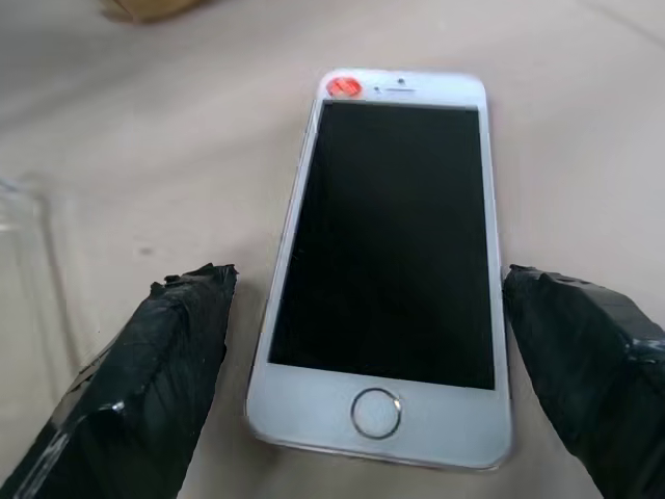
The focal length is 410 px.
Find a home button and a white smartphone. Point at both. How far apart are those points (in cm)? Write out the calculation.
Home button: pixel (375, 408), depth ≈ 8.7 cm
White smartphone: pixel (379, 361), depth ≈ 9.2 cm
Offset in the image plane ≈ 0.9 cm
Depth offset = 9.2 - 8.7 = 0.5 cm
Total distance = √(offset in the image plane² + depth offset²) = √(0.9² + 0.5²) = 1.0 cm
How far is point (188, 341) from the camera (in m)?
0.071
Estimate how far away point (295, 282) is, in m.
0.100
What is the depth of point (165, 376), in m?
0.062
